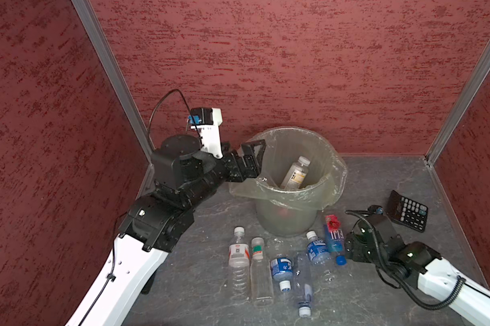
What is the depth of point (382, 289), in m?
0.885
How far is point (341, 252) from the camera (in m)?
0.938
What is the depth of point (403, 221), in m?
1.010
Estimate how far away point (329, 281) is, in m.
0.891
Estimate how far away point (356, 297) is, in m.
0.871
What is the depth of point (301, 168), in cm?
96.6
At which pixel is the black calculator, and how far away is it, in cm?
(400, 210), 104.1 cm
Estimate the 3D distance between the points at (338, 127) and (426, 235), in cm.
50.7
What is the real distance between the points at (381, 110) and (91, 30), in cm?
97.7
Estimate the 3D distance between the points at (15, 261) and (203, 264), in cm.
45.6
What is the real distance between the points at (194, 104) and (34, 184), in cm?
54.7
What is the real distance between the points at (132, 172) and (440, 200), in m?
1.187
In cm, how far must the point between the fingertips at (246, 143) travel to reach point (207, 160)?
12.3
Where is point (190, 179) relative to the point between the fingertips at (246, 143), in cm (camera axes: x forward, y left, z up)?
-17.4, 6.6, -8.1
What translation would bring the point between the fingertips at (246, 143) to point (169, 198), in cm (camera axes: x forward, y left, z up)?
-16.6, 10.2, -10.9
